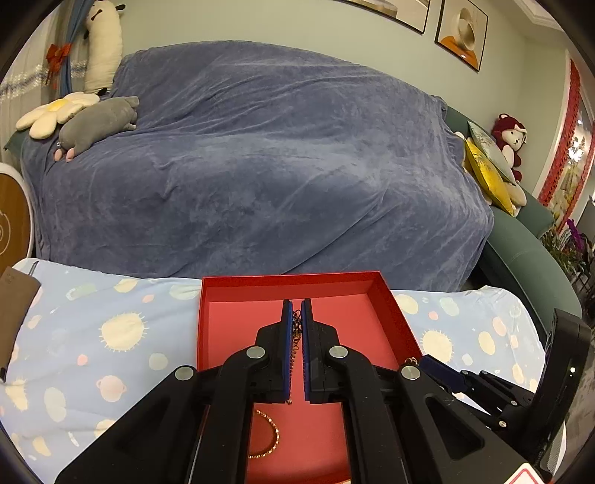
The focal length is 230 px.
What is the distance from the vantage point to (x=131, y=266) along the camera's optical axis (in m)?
0.706

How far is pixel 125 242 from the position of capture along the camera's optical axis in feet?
2.167

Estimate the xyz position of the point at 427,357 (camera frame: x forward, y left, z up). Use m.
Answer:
(0.175, -0.121, -0.100)

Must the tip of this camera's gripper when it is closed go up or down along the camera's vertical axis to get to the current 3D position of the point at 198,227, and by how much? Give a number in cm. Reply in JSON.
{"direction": "up", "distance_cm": 10.6}

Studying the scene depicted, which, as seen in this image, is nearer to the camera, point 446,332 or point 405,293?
point 446,332

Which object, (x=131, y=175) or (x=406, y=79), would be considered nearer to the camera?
(x=131, y=175)

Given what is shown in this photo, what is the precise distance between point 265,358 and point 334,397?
0.028m

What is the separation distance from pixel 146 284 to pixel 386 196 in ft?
2.407

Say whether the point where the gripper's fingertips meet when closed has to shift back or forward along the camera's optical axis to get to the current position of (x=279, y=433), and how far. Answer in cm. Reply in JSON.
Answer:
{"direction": "forward", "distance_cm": 4.9}

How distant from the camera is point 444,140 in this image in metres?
1.071

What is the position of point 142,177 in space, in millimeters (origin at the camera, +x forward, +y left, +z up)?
(575, 488, 227)

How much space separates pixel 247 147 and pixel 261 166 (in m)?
0.137

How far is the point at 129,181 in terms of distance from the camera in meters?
0.565

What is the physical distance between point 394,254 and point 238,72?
1048 mm

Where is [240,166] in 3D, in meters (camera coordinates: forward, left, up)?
(0.644, 0.174, 0.251)

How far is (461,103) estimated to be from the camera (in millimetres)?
1159

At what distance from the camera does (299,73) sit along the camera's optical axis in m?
0.867

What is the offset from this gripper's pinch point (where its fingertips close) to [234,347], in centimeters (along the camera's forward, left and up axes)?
(11.5, 7.5, -7.8)

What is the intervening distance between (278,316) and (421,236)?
2.360 ft

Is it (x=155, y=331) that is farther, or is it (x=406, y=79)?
(x=406, y=79)

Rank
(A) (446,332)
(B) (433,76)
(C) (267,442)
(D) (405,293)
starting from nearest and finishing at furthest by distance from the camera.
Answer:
(C) (267,442) < (A) (446,332) < (D) (405,293) < (B) (433,76)

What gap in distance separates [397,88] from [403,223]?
3.049 feet

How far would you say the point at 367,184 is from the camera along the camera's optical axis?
2.389 feet

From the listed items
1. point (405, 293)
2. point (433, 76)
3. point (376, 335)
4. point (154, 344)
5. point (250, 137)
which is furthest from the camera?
point (433, 76)

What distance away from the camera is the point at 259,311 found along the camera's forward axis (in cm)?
29.0

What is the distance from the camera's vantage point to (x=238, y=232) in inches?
27.61

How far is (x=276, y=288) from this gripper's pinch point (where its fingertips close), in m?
0.165
